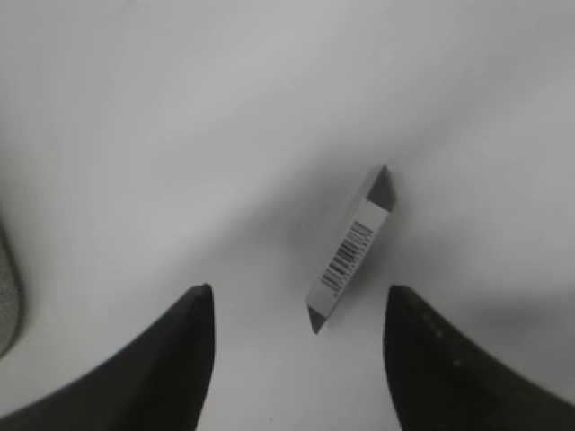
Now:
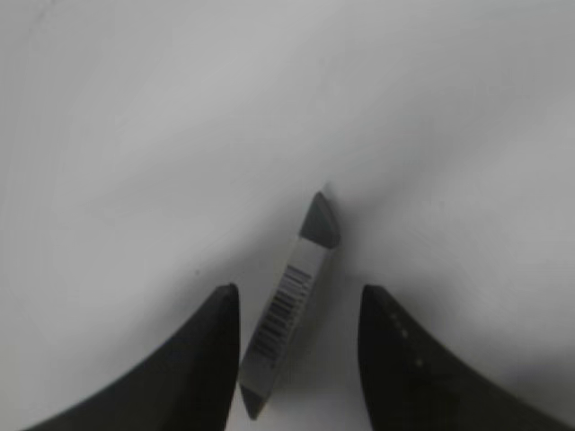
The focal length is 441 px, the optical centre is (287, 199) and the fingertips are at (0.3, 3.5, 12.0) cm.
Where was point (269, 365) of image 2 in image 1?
[332, 294]
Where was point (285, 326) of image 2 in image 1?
[348, 267]
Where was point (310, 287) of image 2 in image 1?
[371, 239]
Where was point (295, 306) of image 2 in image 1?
[357, 253]
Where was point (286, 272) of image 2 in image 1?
[352, 226]
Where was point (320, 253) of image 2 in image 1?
[382, 215]
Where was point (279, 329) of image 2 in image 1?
[343, 269]
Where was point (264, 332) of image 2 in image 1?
[330, 270]
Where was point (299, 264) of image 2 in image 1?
[363, 221]
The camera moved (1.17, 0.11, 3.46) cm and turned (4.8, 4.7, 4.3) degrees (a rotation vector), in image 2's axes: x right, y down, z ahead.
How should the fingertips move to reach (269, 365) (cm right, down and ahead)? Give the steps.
In image 1: (332, 294)
Lens distortion: small
With the camera's turn undone = (332, 294) rotated by (-4.8, -4.7, -4.3) degrees = (305, 330)
Disparity in x = 305 - 269 = 36 px
Pixels from centre = 305 - 287 = 18 px
Depth = (focal length · move right - pixels from centre · move ahead) / disparity = (441 · 1.17 - 18 · 3.46) / 36 = (515.97 - 62.28) / 36 = 453.69 / 36 = 12.6 cm
Right of the camera = (x - centre x) · depth / focal length = (269 - 287) · 12.6 / 441 = -0.5 cm
Down from the camera = (y - centre y) · depth / focal length = (365 - 199) · 12.6 / 441 = 4.7 cm
From the fingertips = (right, down, depth) - fingertips = (-0.5, 4.7, 12.6) - (0.3, 3.5, 12.0) = (-0.8, 1.2, 0.6) cm
Would closing now pinch that exact spot? maybe
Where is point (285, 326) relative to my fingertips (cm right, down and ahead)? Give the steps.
In image 1: (348, 267)
Lens distortion: small
With the camera's turn undone = (348, 267) rotated by (-4.8, -4.7, -4.3) degrees = (319, 301)
Disparity in x = 319 - 285 = 34 px
Pixels from centre = 319 - 287 = 32 px
Depth = (focal length · move right - pixels from centre · move ahead) / disparity = (441 · 1.17 - 32 · 3.46) / 34 = (515.97 - 110.72) / 34 = 405.25 / 34 = 11.9 cm
Right of the camera = (x - centre x) · depth / focal length = (285 - 287) · 11.9 / 441 = -0.1 cm
Down from the camera = (y - centre y) · depth / focal length = (326 - 199) · 11.9 / 441 = 3.4 cm
From the fingertips = (right, down, depth) - fingertips = (-0.1, 3.4, 11.9) - (0.3, 3.5, 12.0) = (-0.4, -0.1, -0.1) cm
Would closing now pinch that exact spot? yes
